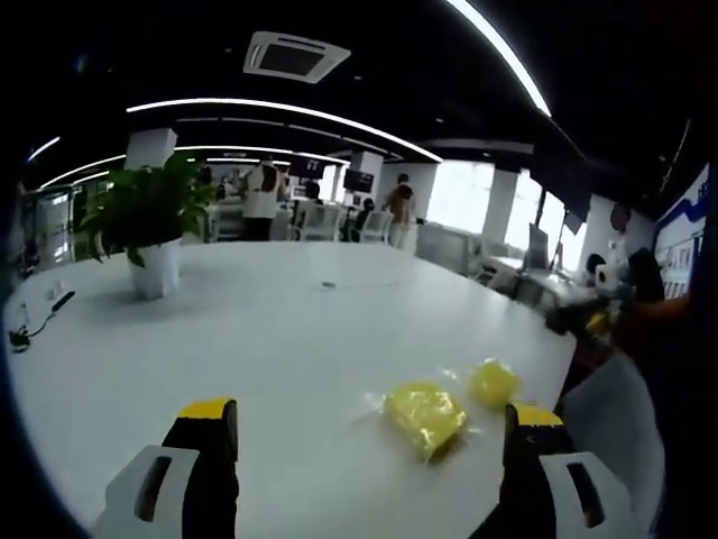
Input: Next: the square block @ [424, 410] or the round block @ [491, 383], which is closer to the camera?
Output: square block
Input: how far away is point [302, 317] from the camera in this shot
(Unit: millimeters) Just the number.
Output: 461
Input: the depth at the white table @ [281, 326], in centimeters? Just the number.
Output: 41.4
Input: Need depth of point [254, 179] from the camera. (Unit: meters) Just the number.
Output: 2.186
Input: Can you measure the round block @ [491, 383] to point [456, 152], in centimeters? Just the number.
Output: 594.4
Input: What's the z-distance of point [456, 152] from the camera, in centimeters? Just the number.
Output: 470.9
